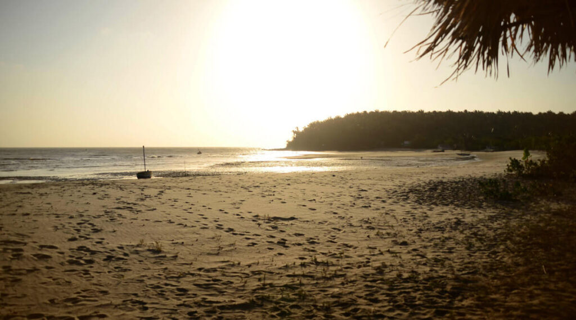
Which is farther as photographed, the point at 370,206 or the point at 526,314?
the point at 370,206

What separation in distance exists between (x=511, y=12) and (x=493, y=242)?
16.7ft

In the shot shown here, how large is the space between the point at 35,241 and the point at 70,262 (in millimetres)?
1844

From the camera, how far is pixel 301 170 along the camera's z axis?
2609cm

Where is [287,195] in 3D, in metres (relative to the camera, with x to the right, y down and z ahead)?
(-0.04, 1.49, 13.29)

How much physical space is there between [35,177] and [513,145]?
65.1 m

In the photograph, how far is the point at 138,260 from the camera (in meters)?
6.18

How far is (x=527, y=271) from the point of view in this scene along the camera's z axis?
5.07 meters

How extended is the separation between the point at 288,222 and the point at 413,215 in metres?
3.85

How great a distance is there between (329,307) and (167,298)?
2.34 metres

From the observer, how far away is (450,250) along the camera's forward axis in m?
6.48

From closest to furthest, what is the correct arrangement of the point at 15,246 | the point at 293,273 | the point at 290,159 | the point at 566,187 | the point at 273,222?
the point at 293,273, the point at 15,246, the point at 273,222, the point at 566,187, the point at 290,159

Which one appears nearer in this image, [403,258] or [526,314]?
[526,314]

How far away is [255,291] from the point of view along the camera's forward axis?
4875 mm

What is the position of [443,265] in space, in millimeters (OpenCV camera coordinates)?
(2783, 1893, 5656)

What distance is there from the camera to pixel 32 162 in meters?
49.4

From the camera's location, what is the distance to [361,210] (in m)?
10.3

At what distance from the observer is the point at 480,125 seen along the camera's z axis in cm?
7969

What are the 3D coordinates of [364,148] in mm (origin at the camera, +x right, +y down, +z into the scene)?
(18825, -2918, 78062)

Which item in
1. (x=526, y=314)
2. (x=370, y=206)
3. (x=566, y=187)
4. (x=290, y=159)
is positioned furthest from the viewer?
(x=290, y=159)

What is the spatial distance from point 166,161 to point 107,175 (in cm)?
2641

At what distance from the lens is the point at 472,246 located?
6629 millimetres

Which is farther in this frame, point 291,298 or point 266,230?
point 266,230
